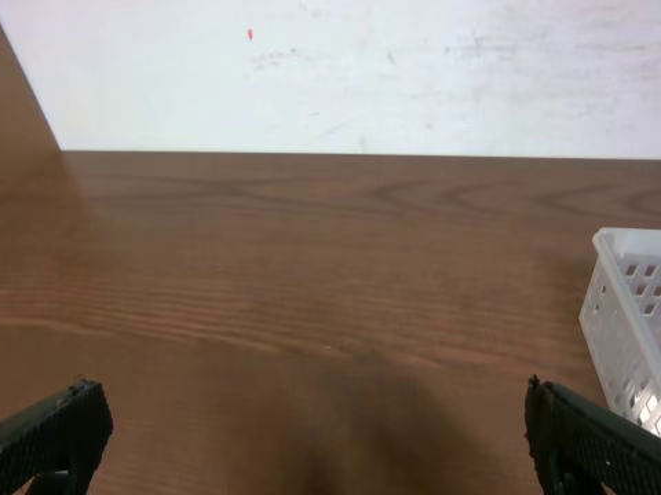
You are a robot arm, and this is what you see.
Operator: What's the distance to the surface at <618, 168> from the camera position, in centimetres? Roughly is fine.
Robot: 57
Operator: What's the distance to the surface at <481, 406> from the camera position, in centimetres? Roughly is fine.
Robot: 34
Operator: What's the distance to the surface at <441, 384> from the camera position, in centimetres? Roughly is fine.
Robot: 35
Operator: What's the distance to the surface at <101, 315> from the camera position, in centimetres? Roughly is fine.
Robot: 42
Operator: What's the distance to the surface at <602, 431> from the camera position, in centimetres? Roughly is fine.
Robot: 7
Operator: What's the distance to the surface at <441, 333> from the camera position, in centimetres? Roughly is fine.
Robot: 39
